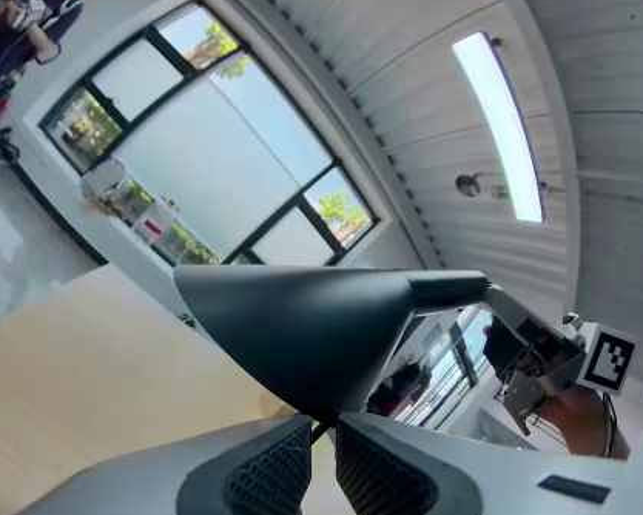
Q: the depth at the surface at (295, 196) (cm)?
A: ~265.3 cm.
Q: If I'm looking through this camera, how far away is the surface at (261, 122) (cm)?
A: ~241.7 cm.
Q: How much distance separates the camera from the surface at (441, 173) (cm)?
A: ~214.6 cm.
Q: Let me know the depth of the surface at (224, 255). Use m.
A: ~2.454 m.
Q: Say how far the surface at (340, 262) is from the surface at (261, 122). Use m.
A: ~1.849 m.
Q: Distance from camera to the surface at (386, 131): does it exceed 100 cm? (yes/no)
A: Yes.
